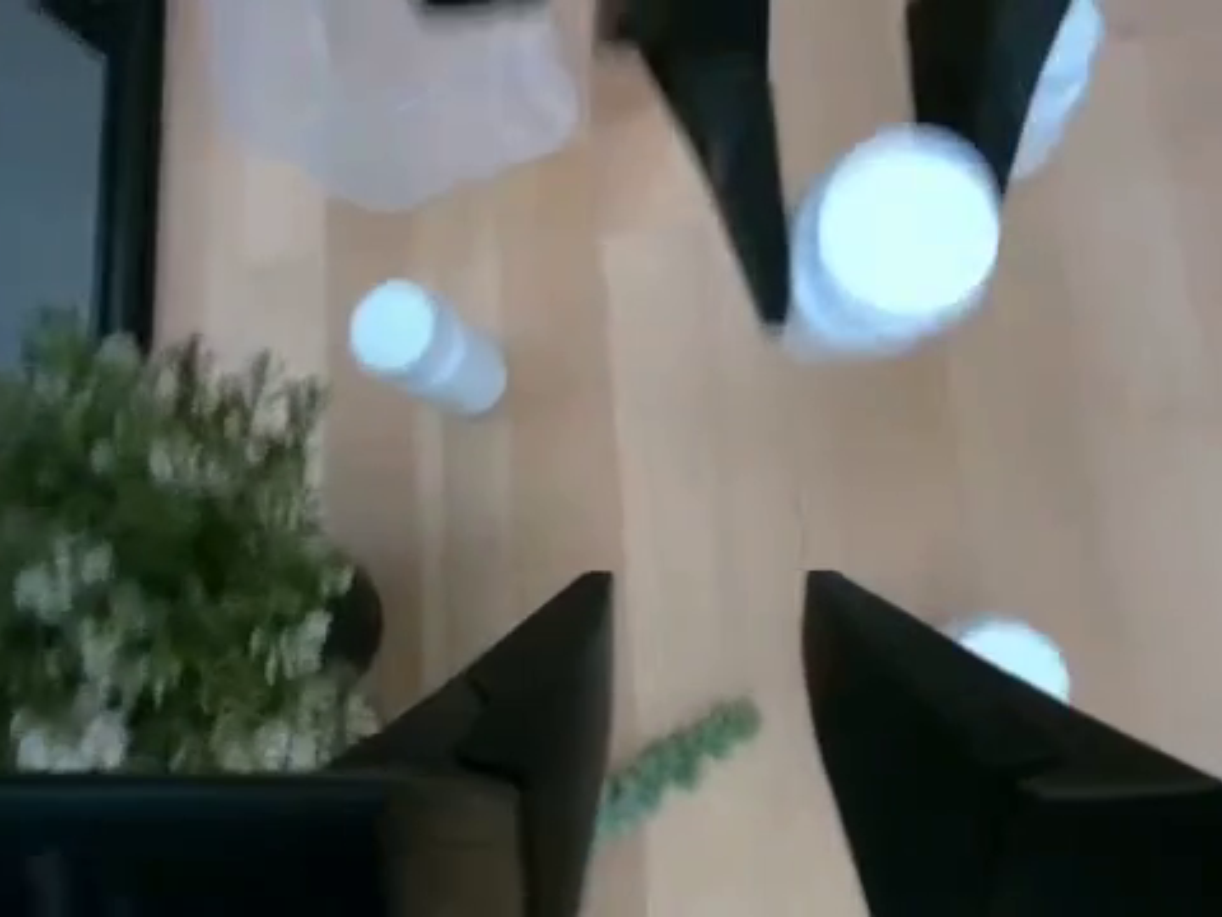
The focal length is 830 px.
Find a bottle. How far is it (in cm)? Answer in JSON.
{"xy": [418, 347], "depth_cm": 30.6}
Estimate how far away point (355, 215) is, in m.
0.408
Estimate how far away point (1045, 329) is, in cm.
32.0
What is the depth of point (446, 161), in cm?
37.3
